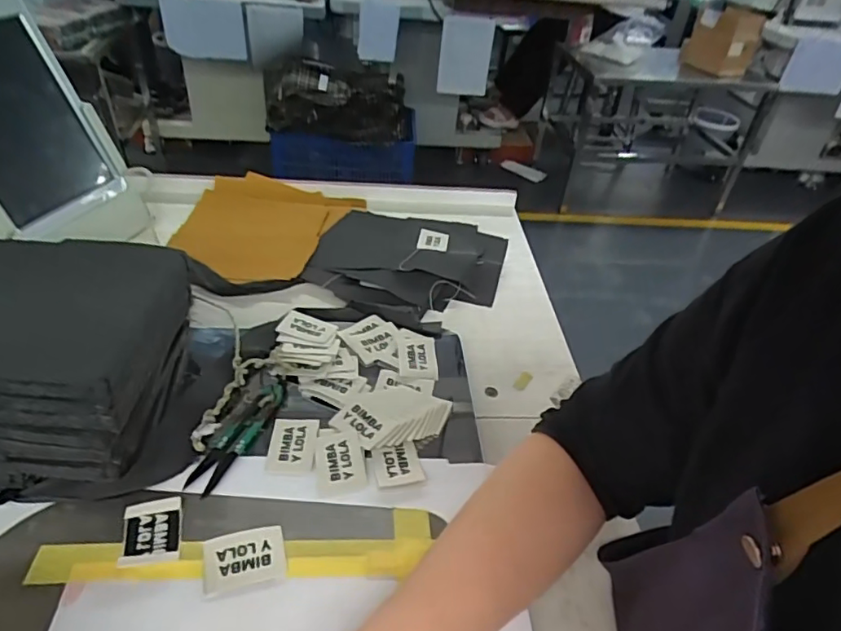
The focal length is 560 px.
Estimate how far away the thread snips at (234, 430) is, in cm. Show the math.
Opposite edges: (285, 385), (202, 495)
Actual size ≈ 10.6 cm
Size in pixels = √((285 - 202)² + (495 - 385)²) = 138 px
Distance from the camera = focal length × actual size / size in pixels = 560 × 10.6 / 138 = 43.0 cm
